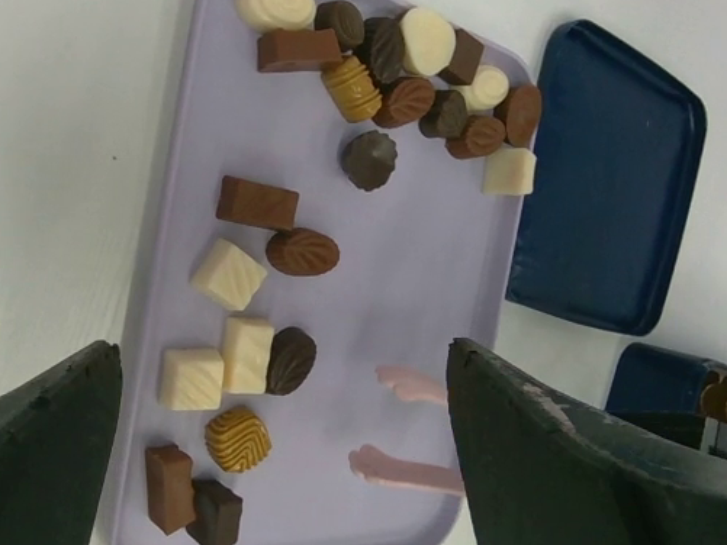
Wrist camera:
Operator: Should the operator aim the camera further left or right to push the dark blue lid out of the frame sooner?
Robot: left
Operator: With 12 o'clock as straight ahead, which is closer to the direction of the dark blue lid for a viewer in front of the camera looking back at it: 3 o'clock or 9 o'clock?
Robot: 9 o'clock
